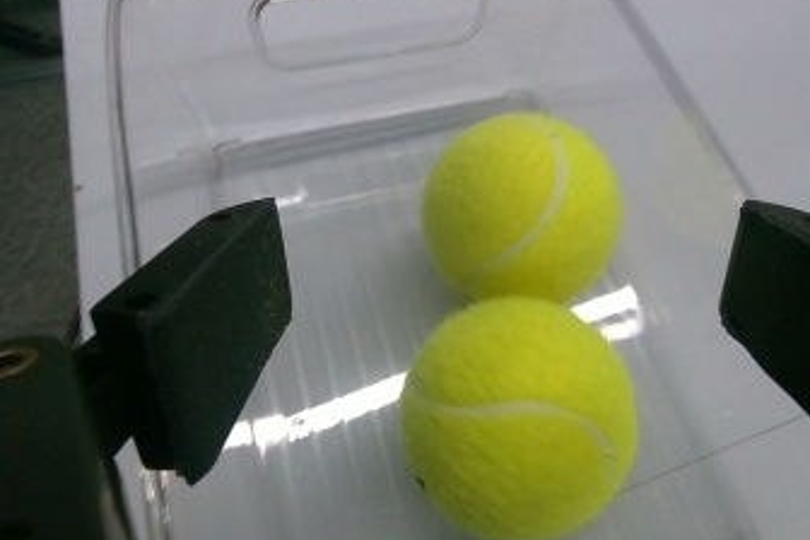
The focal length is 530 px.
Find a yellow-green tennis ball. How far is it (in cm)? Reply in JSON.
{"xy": [519, 435], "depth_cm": 12.5}
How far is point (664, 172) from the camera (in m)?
0.25
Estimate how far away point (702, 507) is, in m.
0.18
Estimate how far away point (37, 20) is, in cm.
112.0
